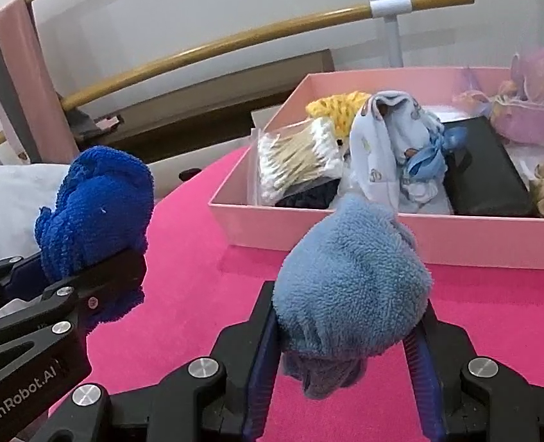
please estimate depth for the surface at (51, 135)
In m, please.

It's roughly 1.382 m from the lens.

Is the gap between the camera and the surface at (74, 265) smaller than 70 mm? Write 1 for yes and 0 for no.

0

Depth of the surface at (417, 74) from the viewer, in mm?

I'd estimate 394 mm.

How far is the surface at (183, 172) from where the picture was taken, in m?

Maybe 1.517 m.

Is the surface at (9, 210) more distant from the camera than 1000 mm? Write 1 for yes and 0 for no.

0

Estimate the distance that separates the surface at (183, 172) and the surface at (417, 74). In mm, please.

~1232 mm

